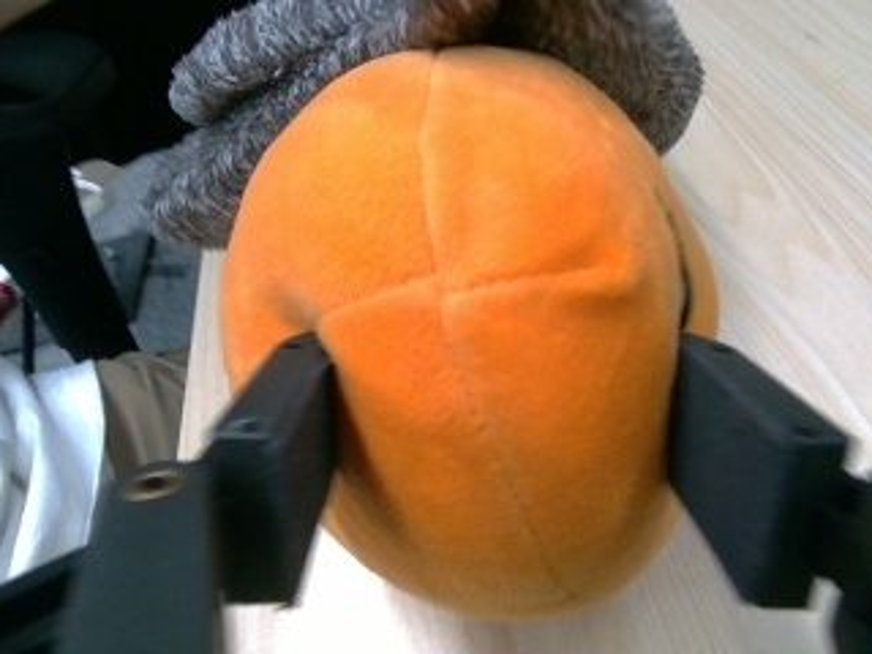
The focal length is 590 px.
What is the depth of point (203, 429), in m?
0.226
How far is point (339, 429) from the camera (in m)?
0.092
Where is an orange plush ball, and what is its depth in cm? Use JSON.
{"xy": [467, 238], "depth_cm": 8.3}
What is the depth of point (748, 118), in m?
0.290
